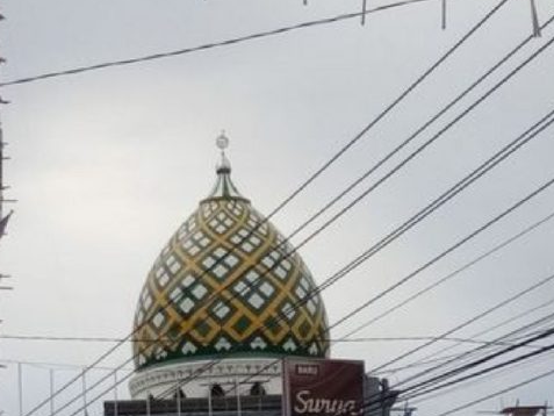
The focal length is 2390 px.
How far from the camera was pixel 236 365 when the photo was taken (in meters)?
49.4

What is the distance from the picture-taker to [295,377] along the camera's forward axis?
35.3m

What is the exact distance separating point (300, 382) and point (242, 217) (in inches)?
653

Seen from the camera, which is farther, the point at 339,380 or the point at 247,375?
the point at 247,375

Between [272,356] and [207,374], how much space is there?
4.59 ft

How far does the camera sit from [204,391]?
162ft

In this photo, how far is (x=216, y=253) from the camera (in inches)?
1991

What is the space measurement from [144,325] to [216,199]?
11.2 ft

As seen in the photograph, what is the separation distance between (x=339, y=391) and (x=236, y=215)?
16.5 m

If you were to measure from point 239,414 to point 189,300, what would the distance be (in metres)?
3.70

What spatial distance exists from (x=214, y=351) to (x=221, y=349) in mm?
216

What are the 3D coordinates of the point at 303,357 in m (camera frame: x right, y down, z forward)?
(0.56, 3.11, 49.74)

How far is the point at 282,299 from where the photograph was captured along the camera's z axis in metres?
50.0

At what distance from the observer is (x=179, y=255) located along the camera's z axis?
5097 cm

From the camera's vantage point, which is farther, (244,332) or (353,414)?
(244,332)

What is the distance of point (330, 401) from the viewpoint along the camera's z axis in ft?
116

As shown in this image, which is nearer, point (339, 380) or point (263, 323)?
point (339, 380)

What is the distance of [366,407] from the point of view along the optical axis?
106ft

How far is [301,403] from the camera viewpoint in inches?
1391

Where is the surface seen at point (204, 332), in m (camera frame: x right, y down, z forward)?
(-1.50, 2.59, 49.67)

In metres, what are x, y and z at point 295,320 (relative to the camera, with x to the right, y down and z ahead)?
(0.39, 2.34, 49.94)
